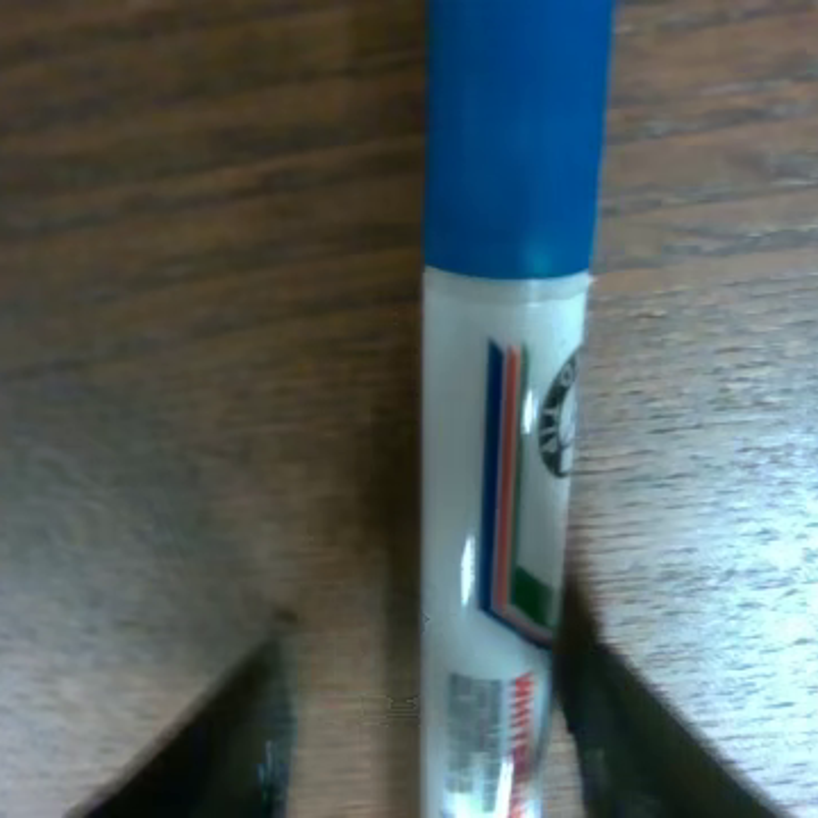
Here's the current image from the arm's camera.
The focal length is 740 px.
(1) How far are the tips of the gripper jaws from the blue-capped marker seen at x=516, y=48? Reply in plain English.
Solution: 7.4 cm from the fingertips.
